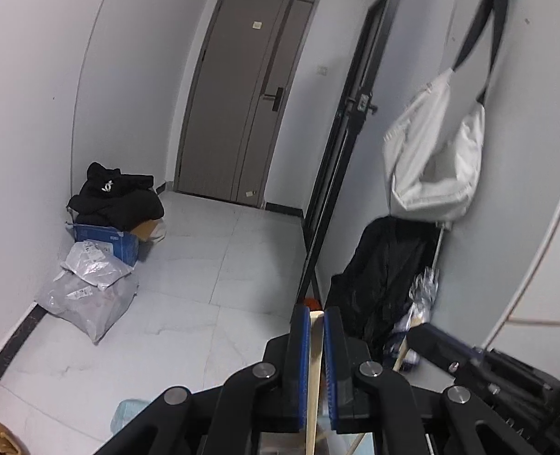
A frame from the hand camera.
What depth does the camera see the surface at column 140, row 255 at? Around 148.5 centimeters.
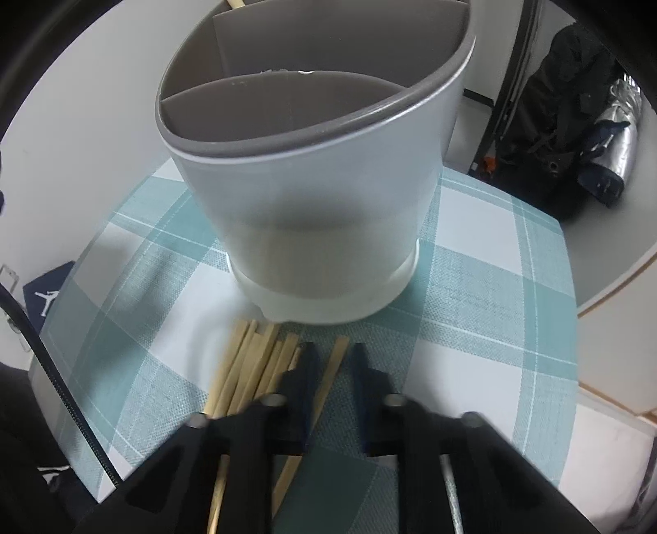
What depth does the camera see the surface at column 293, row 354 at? Around 12.5 centimeters.
